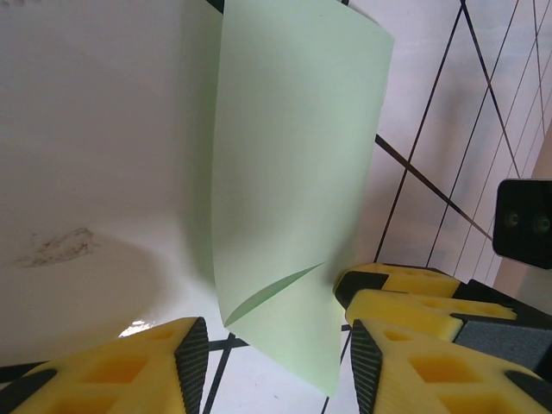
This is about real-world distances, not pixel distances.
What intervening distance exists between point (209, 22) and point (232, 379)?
0.124 m

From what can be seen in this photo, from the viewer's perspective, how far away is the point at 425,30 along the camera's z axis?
17.3 cm

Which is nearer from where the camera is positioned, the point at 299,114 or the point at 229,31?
the point at 229,31

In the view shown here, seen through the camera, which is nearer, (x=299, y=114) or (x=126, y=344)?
(x=126, y=344)

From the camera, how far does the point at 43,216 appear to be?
0.238 ft

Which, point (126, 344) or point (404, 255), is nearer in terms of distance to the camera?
point (126, 344)

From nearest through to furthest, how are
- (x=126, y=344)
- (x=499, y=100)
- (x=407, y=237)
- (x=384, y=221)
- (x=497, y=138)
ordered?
(x=126, y=344), (x=384, y=221), (x=407, y=237), (x=499, y=100), (x=497, y=138)

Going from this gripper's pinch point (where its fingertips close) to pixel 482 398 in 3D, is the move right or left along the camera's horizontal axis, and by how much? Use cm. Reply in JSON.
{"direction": "right", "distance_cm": 3.4}

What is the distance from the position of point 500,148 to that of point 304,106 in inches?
13.03

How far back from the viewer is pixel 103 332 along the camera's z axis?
8.9 cm

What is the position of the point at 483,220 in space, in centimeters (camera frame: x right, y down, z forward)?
(23.9, 1.3, 38.7)

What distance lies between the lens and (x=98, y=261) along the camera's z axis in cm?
8.4

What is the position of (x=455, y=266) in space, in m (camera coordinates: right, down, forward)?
(0.186, 0.059, 0.348)

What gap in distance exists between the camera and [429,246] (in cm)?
26.7

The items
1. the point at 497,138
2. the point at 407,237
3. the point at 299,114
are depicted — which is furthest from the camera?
the point at 497,138

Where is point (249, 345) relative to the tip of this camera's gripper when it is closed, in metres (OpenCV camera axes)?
(-0.011, 0.020, 0.042)

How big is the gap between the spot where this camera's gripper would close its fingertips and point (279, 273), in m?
0.044

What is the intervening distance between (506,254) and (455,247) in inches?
6.28

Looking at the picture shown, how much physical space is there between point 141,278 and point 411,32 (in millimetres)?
162

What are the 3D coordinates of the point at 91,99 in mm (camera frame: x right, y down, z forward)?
(-40, -24, 73)

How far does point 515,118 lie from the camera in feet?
1.222

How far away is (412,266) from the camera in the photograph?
193mm

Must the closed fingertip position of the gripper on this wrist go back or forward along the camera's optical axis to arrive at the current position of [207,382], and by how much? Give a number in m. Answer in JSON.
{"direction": "forward", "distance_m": 0.029}

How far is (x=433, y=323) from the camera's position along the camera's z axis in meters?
0.121

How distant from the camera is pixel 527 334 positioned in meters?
0.120

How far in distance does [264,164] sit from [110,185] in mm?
50

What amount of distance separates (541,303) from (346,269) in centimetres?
8.9
